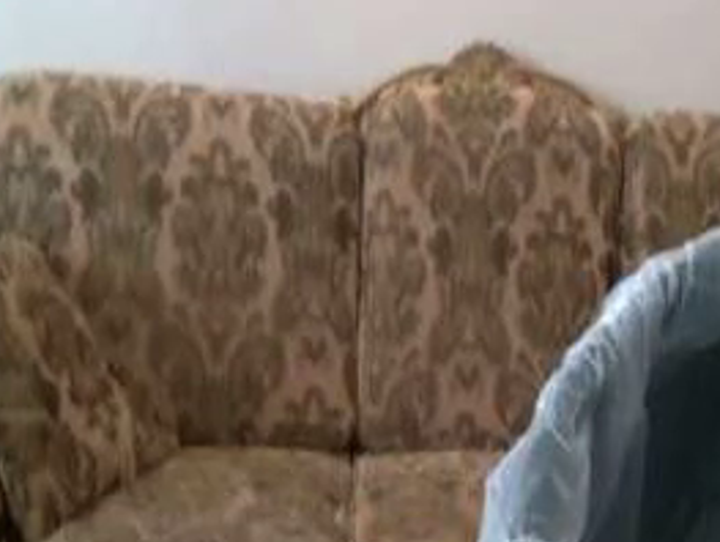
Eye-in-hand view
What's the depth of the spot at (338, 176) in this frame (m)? 1.816 metres.
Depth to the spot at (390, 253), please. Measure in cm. 179.8 centimetres.
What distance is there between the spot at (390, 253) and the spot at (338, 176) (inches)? 6.0 inches.
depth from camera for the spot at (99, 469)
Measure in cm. 144.6 centimetres.
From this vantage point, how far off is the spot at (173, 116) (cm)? 181.1 centimetres.
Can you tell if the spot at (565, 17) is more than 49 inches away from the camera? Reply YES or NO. YES.
